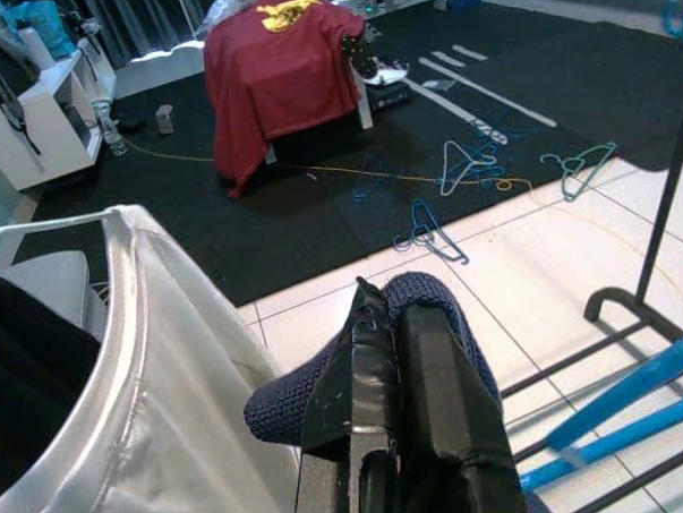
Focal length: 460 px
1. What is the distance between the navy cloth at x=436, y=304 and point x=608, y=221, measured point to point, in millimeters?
1314 mm
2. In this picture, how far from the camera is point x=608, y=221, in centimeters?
121.0 cm
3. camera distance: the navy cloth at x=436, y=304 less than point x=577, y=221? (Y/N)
Y
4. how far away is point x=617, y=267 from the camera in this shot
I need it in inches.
43.2 in
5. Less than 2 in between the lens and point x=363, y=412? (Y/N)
N
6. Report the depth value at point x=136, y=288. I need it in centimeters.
26.7 cm
